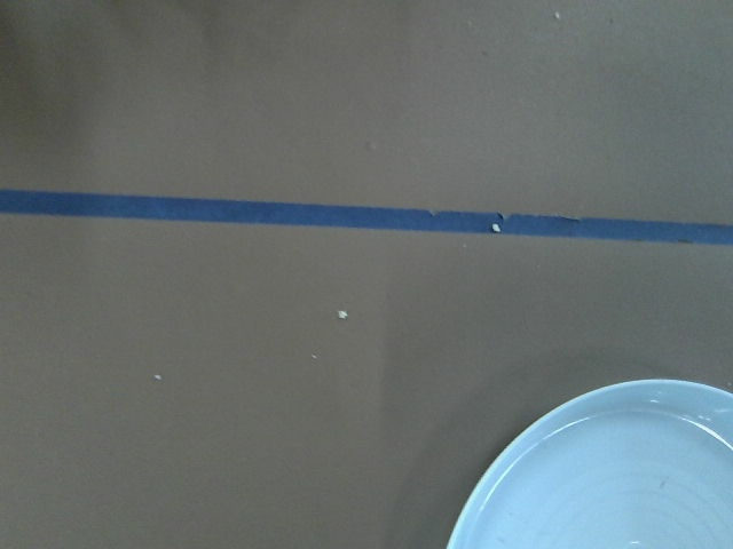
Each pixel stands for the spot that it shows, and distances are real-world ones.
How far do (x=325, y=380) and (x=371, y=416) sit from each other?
2.4 centimetres

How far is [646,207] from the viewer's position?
24.7 centimetres

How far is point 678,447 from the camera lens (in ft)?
0.759

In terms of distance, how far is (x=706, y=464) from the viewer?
9.14 inches

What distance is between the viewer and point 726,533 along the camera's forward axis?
0.230m

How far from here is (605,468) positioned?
22.6 centimetres

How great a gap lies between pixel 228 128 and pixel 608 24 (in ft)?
0.615

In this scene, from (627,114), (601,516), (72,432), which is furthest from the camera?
(627,114)

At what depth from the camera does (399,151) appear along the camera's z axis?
23.5cm

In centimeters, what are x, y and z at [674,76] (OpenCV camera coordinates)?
(14.9, -9.8, 25.8)

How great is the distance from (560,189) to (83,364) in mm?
215

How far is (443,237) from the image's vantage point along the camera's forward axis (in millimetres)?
232

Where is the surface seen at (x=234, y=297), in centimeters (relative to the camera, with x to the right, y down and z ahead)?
(-5.4, 0.8, 21.8)

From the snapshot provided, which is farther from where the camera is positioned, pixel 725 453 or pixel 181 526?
pixel 725 453

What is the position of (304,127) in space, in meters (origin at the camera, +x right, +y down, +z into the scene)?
(-0.027, -0.065, 0.230)

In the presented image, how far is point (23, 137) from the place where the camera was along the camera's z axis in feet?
0.704

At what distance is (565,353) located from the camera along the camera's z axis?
23.3 centimetres

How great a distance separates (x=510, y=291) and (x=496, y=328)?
0.059ft

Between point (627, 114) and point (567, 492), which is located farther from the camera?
point (627, 114)

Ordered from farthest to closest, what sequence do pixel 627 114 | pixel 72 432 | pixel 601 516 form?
pixel 627 114, pixel 601 516, pixel 72 432

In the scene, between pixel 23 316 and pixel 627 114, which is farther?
pixel 627 114

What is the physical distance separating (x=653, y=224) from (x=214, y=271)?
0.198 meters
